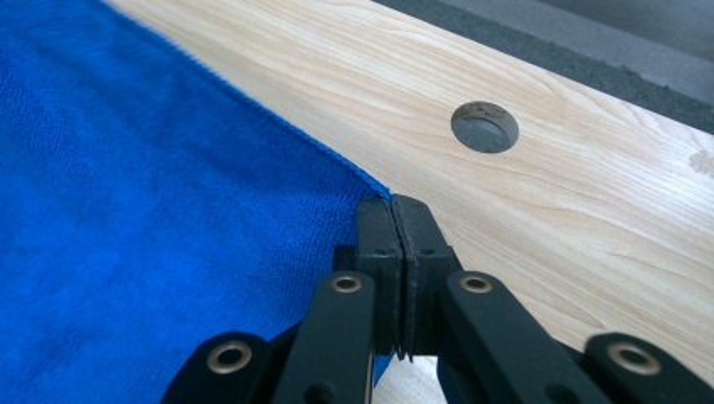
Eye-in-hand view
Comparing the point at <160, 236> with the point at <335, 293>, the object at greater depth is the point at <160, 236>.
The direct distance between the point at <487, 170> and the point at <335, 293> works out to 21.0 cm.
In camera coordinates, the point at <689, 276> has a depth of 21.5 cm.
